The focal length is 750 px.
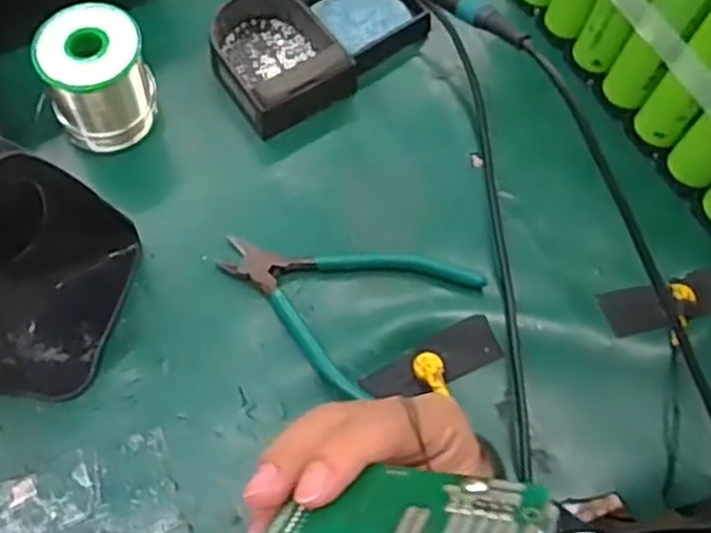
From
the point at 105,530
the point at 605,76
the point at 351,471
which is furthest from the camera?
the point at 605,76

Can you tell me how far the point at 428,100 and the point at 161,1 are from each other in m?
0.231

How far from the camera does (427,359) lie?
0.445 m

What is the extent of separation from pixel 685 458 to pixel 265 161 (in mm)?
310

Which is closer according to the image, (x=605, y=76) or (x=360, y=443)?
(x=360, y=443)

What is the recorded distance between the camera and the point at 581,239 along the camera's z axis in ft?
1.623

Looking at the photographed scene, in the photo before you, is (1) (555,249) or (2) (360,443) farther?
(1) (555,249)

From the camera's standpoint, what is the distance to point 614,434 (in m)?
0.441

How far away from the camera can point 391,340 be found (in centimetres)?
45.4

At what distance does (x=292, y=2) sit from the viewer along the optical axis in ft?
1.762

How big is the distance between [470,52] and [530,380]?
23.5 centimetres

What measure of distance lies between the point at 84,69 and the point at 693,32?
1.169ft

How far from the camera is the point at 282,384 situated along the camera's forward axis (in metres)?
0.438

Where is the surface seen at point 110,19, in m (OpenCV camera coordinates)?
(-0.156, -0.157, 0.462)

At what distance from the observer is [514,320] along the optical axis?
461 mm

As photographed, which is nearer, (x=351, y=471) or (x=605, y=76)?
(x=351, y=471)

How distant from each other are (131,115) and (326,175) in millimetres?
140

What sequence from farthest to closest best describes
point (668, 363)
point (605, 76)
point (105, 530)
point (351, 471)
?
1. point (605, 76)
2. point (668, 363)
3. point (105, 530)
4. point (351, 471)

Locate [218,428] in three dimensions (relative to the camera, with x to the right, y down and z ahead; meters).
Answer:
(-0.081, 0.094, 0.425)

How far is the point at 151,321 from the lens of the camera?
0.449m

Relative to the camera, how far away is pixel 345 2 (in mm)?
553

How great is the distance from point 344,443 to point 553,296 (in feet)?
0.855

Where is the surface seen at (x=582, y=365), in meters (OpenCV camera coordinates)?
(0.127, 0.058, 0.455)
